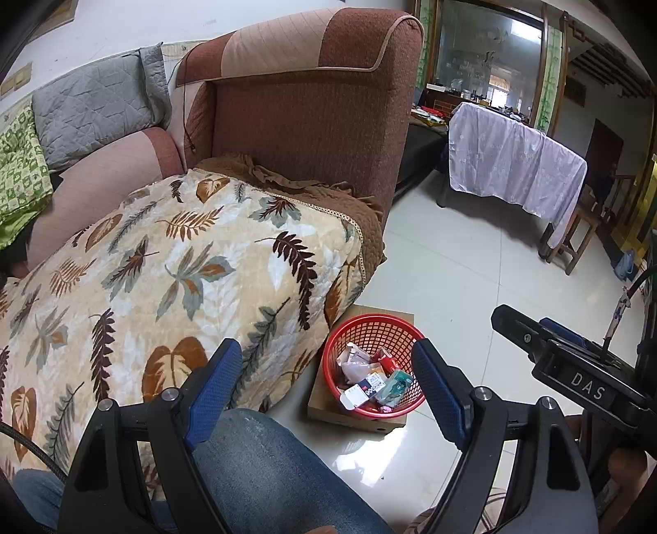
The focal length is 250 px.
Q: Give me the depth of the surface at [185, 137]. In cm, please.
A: 75.3cm
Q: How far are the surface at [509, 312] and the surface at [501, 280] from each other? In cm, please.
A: 126.0cm
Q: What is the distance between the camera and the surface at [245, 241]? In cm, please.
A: 46.5cm
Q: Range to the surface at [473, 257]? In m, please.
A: 1.220m
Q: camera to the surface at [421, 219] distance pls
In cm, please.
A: 145.8cm
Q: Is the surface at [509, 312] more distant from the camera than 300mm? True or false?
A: false
